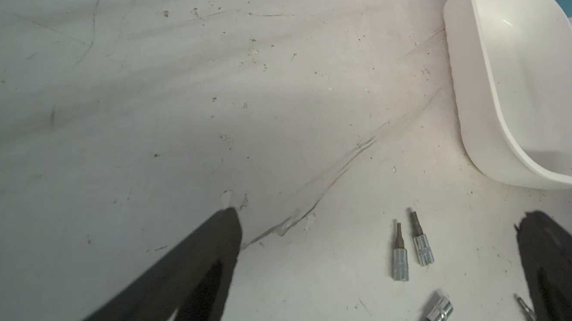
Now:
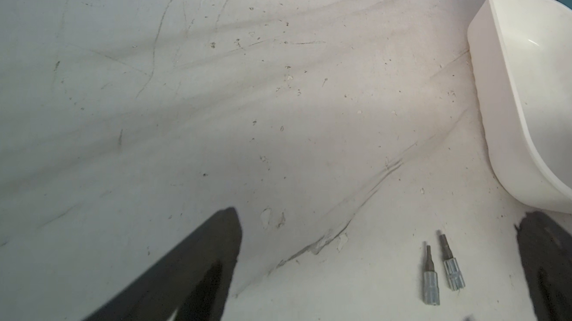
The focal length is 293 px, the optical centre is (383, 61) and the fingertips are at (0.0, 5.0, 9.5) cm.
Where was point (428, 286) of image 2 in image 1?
[398, 263]
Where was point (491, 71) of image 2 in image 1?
[467, 50]
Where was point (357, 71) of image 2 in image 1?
[328, 47]
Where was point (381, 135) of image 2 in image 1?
[353, 113]
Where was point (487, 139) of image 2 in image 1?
[460, 117]
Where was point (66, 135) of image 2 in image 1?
out of view
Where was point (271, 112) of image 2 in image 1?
[233, 88]
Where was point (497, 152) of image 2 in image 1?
[469, 130]
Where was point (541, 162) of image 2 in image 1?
[513, 141]
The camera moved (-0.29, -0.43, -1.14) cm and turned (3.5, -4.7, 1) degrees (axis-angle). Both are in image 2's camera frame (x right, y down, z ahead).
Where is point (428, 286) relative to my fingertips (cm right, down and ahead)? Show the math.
Same point in image 1: (398, 263)
Lens distortion: small
With the camera's turn undone = (398, 263) rotated by (-3.5, 4.7, -1) degrees = (427, 292)
Disparity in y = 292 - 286 = 6 px, too small to triangulate
Depth by eye ~ 20.9 cm
Right of the camera ~ 3.3 cm
Down from the camera ~ 15.1 cm
From the fingertips = (right, down, depth) - fingertips = (3.3, 15.1, 20.9) - (0.0, 5.0, 9.5) = (3.3, 10.1, 11.4) cm
Would the fingertips close on that exact spot? no
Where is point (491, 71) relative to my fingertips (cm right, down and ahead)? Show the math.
Same point in image 1: (467, 50)
Lens distortion: small
With the camera's turn undone = (467, 50) rotated by (-3.5, 4.7, -1) degrees = (494, 66)
Disparity in y = 66 - 71 = -5 px, too small to triangulate
Depth by eye ~ 30.1 cm
Right of the camera = (x - centre x) * depth / focal length = (491 - 383) * 30.1 / 293 = 11.1 cm
Down from the camera = (y - centre y) * depth / focal length = (71 - 61) * 30.1 / 293 = 1.0 cm
From the fingertips = (right, down, depth) - fingertips = (11.1, 1.0, 30.1) - (0.0, 5.0, 9.5) = (11.1, -4.0, 20.6) cm
Would the fingertips close on that exact spot? no
